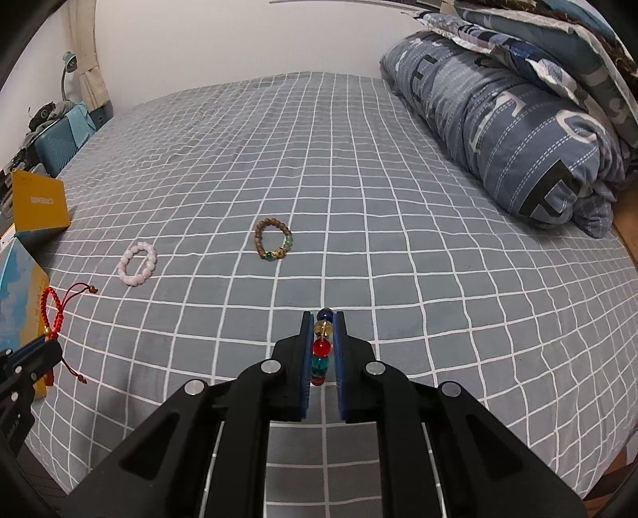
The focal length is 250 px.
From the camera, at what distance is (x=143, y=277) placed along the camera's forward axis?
245 mm

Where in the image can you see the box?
(20, 299)

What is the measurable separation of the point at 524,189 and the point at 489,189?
0.376ft

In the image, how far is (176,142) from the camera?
54.3cm

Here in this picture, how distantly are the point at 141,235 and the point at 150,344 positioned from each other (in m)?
0.194

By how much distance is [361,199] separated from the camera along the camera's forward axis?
1.160ft

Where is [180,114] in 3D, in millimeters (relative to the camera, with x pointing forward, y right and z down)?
(677, -543, -542)

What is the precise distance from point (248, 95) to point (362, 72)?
0.482 m

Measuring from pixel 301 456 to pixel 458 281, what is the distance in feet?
0.761

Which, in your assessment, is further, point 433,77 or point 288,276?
point 433,77

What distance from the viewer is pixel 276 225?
0.309 metres

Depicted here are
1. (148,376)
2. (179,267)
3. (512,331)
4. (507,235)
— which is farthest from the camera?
(507,235)

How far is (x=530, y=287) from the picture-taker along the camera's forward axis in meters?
0.229

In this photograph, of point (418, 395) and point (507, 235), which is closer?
point (418, 395)

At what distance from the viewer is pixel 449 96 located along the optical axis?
15.37 inches

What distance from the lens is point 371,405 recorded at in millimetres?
62

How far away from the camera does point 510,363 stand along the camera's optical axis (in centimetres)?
17.9

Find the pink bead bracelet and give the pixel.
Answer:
(138,264)

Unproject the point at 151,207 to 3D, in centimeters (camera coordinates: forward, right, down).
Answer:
(34.8, -30.9, -9.2)

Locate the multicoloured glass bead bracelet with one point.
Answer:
[322, 351]
